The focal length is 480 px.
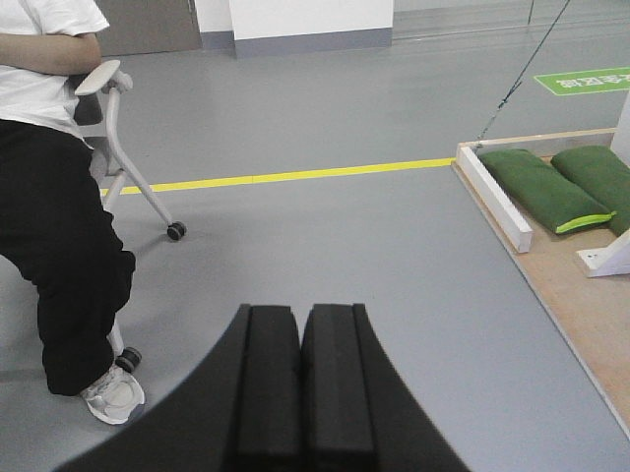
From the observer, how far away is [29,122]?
0.985 meters

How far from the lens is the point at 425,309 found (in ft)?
4.246

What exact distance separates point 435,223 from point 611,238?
498mm

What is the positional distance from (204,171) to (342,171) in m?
0.555

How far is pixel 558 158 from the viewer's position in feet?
5.695

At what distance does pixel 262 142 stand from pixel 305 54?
116.2 cm

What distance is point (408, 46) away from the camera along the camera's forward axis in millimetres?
3043

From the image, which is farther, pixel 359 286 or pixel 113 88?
pixel 359 286

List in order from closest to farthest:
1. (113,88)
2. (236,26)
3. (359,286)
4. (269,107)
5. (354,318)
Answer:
1. (354,318)
2. (113,88)
3. (359,286)
4. (269,107)
5. (236,26)

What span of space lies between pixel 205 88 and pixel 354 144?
1061 mm

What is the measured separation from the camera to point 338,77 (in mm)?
2726

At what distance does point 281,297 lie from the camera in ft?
4.471

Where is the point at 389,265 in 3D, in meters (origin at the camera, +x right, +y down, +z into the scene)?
(0.254, 0.141, 1.440)

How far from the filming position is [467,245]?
1.488 metres

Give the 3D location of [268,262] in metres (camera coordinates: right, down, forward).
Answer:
(-0.105, 0.137, 1.491)

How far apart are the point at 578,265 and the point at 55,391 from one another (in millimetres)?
1341

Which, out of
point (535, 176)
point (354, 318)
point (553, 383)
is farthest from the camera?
point (535, 176)

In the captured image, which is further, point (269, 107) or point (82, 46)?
point (269, 107)

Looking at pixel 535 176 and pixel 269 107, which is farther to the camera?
pixel 269 107

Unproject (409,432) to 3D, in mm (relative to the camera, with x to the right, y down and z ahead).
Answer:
(19, 38, 88)

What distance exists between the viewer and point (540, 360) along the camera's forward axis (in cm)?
114.4

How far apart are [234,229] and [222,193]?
0.242m

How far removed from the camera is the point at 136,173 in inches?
51.36
